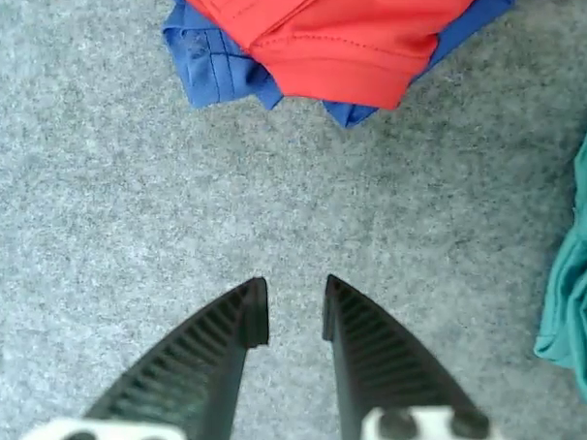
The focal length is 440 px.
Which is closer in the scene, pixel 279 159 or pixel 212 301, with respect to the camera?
pixel 212 301

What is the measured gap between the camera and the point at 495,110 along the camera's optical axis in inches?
7.18

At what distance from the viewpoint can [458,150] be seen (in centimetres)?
18.8

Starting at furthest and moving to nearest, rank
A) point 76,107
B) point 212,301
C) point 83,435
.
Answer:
point 76,107 > point 212,301 > point 83,435

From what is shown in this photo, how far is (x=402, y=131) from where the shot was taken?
18.7cm

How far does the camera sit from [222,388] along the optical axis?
9.3cm

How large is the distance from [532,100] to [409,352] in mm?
134

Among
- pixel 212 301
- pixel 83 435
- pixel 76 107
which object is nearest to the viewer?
pixel 83 435

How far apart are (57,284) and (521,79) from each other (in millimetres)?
220

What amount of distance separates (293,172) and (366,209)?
0.036 meters

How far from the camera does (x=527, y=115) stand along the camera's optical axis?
0.183 metres

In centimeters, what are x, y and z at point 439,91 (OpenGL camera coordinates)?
(6.0, 5.3, -18.2)

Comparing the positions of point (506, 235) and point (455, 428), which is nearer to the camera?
point (455, 428)

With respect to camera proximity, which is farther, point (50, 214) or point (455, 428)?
point (50, 214)

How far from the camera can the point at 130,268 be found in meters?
0.200

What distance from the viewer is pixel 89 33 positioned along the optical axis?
0.175 meters

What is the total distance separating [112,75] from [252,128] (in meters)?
0.061

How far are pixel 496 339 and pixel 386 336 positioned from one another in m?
0.131

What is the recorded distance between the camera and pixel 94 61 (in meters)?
0.178

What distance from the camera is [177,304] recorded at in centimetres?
20.3

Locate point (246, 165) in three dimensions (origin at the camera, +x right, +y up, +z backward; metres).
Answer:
(-0.020, 0.023, -0.188)

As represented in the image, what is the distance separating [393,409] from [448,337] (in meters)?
0.144

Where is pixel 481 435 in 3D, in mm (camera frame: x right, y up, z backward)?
(31, -36, -74)
